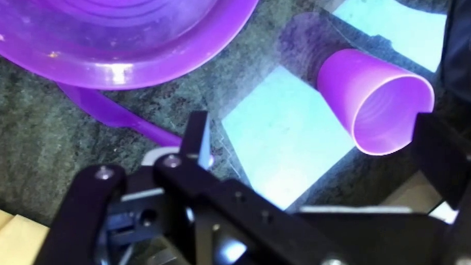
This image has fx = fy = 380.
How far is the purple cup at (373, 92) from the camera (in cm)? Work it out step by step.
Real size ≈ 7.5 cm
Edges: (353, 140), (387, 62)
Apparent size = √((387 - 353)² + (140 - 62)²) = 85 px
Depth = focal length · real size / apparent size = 380 · 7.5 / 85 = 33.5 cm
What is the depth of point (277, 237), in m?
0.076
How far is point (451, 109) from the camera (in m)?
0.450
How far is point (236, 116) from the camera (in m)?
0.366
